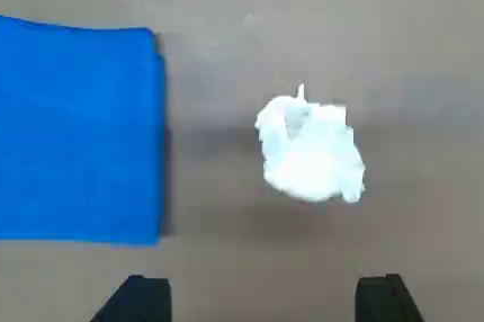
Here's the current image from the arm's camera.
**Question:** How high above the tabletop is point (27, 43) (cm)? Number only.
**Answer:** 2.8

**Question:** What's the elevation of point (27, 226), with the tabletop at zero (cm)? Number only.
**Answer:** 2.6

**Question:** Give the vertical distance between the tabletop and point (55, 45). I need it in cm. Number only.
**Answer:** 2.7

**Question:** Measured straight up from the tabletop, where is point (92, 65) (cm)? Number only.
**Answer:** 2.6

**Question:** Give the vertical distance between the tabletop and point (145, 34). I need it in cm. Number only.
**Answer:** 1.9

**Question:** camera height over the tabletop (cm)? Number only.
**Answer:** 39.0

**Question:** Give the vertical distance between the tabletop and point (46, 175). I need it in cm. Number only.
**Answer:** 2.7

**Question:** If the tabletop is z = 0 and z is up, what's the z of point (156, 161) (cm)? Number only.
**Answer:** 1.9

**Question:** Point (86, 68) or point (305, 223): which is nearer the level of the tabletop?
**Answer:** point (305, 223)

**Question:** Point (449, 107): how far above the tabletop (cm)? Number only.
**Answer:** 0.0

